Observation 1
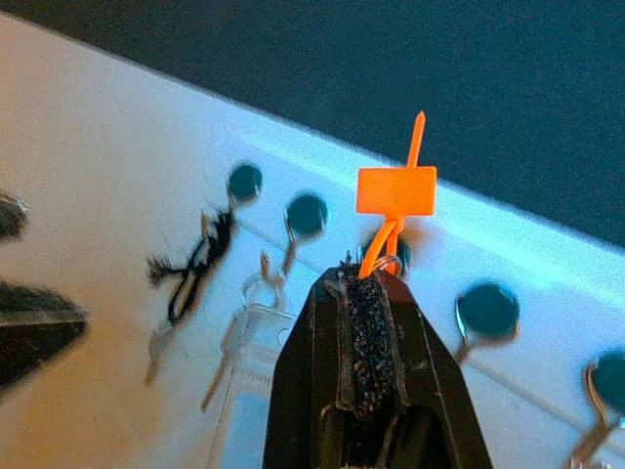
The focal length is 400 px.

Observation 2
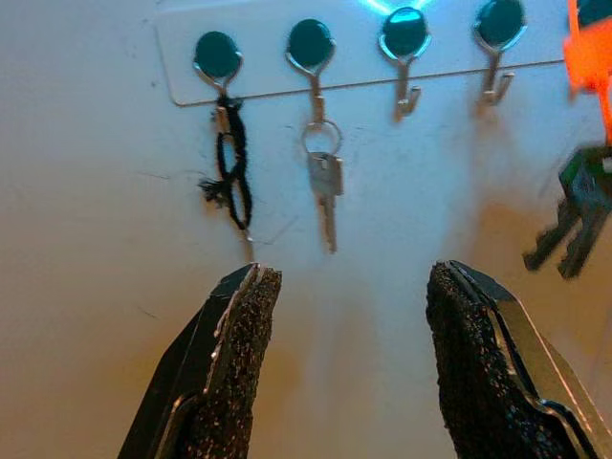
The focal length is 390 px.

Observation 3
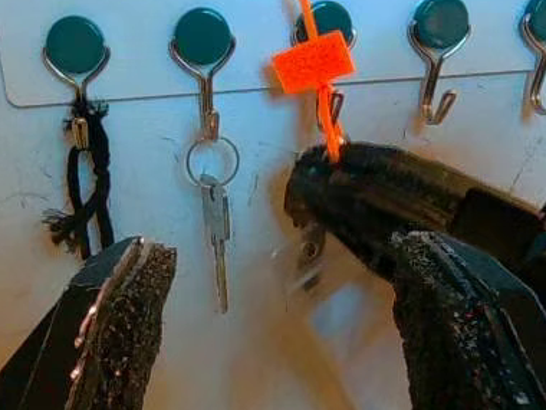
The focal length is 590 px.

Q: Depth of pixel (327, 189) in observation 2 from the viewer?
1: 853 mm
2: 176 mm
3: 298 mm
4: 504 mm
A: 2
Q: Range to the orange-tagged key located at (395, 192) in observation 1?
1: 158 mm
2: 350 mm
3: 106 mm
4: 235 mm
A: 3
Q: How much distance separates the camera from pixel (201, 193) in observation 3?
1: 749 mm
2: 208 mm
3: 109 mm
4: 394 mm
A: 2
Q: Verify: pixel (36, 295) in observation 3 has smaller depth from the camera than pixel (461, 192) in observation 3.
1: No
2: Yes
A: 1
